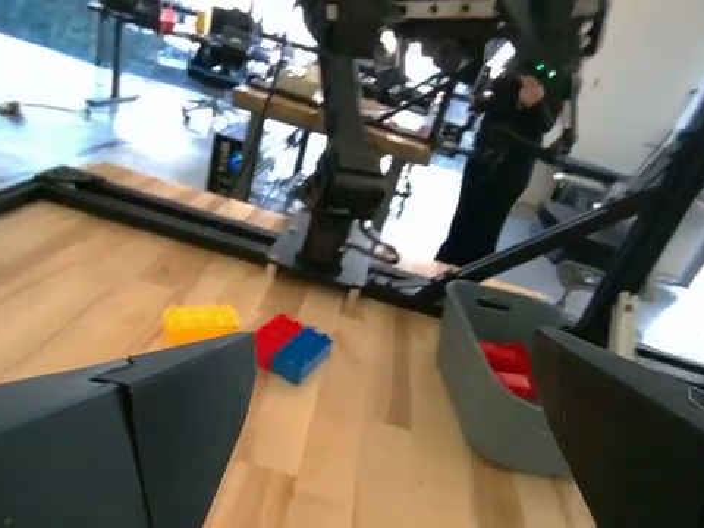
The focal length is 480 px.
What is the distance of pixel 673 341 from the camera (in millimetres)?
2836

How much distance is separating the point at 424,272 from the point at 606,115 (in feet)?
14.70

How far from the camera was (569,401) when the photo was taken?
0.294ft

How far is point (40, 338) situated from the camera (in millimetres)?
384

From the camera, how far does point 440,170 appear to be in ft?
13.27

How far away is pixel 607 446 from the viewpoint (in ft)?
0.26

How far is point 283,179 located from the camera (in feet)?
9.40

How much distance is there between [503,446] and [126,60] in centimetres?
471.7

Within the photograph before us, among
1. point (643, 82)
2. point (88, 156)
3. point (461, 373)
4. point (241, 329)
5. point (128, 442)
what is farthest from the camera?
point (643, 82)

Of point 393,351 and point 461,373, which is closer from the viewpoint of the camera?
point 461,373

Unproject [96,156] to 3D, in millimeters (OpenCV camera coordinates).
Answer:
(-1599, -673, 2944)

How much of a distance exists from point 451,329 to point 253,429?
21.9 centimetres

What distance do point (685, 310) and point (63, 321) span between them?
4033 mm

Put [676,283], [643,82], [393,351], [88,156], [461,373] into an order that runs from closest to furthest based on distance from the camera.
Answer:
[461,373] → [393,351] → [88,156] → [676,283] → [643,82]

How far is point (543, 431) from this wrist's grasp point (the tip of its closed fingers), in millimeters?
314

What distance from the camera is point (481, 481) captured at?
38.2 cm

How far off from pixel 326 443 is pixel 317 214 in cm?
28.7

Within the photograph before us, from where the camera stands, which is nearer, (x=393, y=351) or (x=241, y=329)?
(x=241, y=329)

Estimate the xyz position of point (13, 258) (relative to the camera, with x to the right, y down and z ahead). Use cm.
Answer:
(-33.7, -0.5, 46.7)

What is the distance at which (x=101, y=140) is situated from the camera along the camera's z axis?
3.20 m

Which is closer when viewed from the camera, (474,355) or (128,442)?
(128,442)

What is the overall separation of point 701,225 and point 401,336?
403.9cm

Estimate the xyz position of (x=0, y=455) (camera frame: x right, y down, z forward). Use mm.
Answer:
(-30, 16, 40)

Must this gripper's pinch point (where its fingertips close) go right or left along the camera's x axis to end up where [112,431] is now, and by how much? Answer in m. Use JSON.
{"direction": "left", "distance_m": 0.039}

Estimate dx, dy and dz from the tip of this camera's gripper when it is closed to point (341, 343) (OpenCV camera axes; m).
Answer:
(-0.021, 0.064, 0.389)

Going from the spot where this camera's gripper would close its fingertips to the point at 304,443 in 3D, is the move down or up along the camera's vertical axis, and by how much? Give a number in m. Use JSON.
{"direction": "down", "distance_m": 0.119}

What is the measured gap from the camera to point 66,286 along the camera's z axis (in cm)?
45.4
